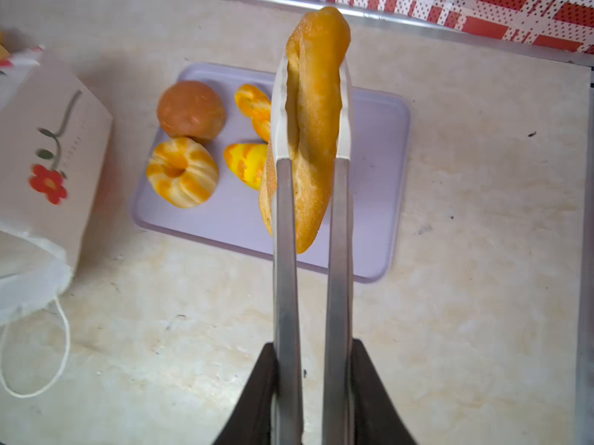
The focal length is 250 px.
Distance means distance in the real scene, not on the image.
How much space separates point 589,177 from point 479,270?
204 millimetres

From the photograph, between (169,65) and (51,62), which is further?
(169,65)

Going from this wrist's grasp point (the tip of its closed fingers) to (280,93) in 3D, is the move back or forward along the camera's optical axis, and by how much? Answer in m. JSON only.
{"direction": "forward", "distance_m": 0.027}

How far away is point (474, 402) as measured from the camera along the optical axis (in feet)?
0.957

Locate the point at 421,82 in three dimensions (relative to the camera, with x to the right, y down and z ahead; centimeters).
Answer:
(19.6, -20.7, 38.2)

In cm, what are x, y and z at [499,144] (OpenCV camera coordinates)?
(29.5, -10.7, 35.0)

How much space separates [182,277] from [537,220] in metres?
0.490

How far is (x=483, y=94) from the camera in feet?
1.207

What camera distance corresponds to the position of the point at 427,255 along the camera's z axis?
0.330 metres

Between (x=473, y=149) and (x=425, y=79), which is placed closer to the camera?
(x=473, y=149)

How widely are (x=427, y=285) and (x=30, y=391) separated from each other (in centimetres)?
53.9

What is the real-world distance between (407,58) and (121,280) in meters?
0.540

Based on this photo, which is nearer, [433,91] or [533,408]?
[533,408]

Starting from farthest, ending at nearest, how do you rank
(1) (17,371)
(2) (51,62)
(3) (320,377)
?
(1) (17,371), (2) (51,62), (3) (320,377)

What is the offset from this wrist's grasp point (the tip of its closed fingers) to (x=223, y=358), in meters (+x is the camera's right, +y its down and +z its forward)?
(-0.097, 0.117, 0.236)

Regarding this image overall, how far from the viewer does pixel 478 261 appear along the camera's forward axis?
12.66 inches

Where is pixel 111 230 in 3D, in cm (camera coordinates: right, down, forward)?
(-27.4, 1.1, 38.3)

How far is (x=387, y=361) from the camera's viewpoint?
31.0 cm

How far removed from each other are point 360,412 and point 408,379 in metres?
0.304

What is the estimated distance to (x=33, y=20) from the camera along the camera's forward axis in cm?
48.7

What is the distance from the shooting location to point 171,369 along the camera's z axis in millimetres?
335

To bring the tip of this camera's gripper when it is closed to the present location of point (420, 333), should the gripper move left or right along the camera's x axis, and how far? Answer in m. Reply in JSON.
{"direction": "right", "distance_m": 0.153}

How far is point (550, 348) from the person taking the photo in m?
0.294

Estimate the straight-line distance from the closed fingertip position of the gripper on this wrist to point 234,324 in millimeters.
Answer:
269

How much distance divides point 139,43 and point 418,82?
48.7 cm

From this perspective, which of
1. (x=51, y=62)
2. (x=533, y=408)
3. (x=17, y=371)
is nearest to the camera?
(x=533, y=408)

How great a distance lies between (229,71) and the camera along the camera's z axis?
0.413 m
